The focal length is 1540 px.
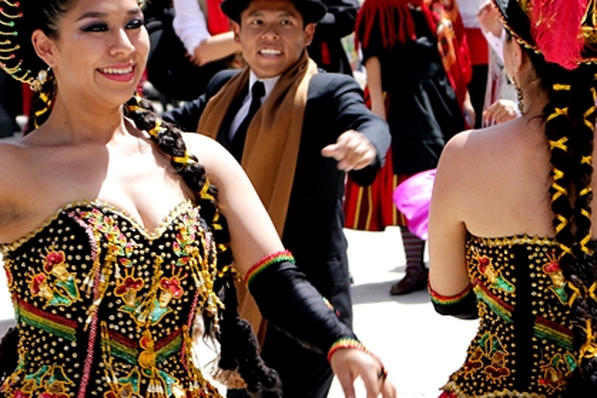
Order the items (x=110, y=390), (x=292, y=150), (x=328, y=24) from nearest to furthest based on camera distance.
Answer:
(x=110, y=390)
(x=292, y=150)
(x=328, y=24)

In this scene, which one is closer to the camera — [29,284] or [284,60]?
[29,284]

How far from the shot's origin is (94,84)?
3.27 m

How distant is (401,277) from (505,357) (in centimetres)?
617

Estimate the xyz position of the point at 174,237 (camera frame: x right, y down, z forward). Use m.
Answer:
(-0.26, 0.08, 3.22)

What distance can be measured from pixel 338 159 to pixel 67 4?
43.5 inches

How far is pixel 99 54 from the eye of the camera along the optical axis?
3254mm

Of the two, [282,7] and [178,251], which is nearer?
[178,251]

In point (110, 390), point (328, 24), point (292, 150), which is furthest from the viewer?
point (328, 24)

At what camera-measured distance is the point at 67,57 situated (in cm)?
329

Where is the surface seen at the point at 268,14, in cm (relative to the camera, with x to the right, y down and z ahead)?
(-9, -57, 476)

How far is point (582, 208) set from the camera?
3.40m

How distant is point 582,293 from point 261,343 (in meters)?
1.32

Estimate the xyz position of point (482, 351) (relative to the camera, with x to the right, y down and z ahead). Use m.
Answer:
(0.42, 0.35, 3.51)

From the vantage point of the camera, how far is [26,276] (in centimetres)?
316

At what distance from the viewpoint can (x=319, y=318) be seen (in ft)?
10.6

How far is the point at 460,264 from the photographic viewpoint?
143 inches

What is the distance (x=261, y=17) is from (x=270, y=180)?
0.53 m

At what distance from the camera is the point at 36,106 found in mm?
3469

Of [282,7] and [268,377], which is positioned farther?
[282,7]

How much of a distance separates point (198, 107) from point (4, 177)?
1882 millimetres

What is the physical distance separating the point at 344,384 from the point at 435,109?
19.9ft

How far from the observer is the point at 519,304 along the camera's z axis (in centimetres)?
345
